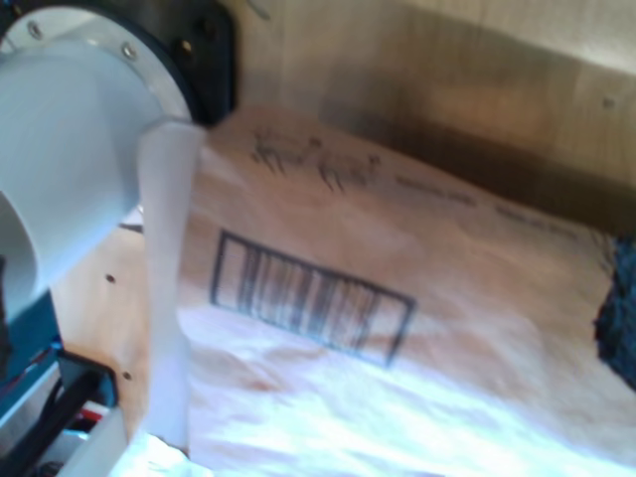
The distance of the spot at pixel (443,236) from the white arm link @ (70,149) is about 15.5 cm.
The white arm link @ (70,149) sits 25.0 cm from the camera.
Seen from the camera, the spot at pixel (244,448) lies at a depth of 34.8 cm.
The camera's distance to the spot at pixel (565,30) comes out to 23.8 cm.
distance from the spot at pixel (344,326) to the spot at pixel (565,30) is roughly 14.4 cm
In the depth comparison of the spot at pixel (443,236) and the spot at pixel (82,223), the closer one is the spot at pixel (443,236).
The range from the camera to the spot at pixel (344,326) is 23.9 cm.
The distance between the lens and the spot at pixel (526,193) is 28.0 cm.
